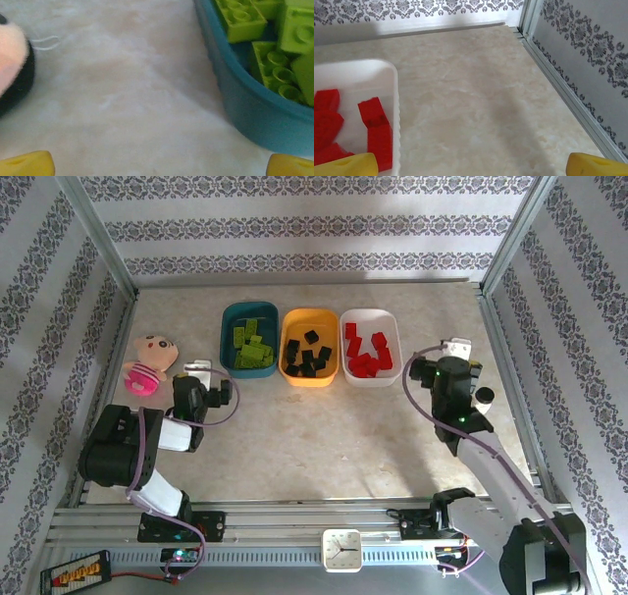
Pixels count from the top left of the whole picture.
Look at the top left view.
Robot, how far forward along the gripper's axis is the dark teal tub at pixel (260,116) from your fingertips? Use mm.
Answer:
20
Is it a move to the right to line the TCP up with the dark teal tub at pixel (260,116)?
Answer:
yes
